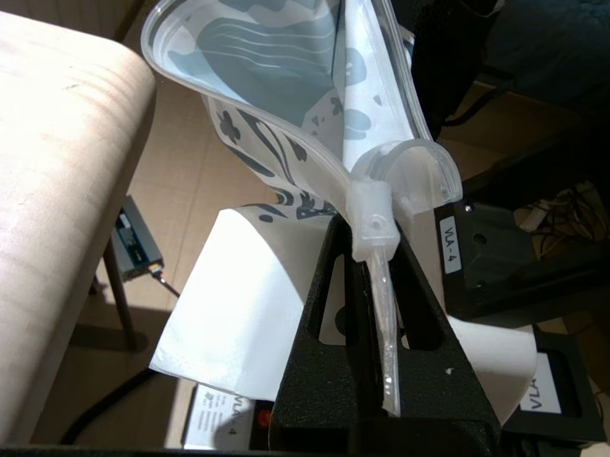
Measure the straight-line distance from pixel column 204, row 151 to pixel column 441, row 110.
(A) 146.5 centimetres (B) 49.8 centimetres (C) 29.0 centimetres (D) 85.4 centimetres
D

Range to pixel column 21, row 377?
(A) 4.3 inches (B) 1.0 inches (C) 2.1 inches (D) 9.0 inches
D

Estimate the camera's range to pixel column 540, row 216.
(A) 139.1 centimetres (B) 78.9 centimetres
A

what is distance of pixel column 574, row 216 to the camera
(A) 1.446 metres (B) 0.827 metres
A

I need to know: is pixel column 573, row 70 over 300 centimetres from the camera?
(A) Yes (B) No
B

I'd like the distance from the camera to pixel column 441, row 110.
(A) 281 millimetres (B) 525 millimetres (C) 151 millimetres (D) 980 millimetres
B

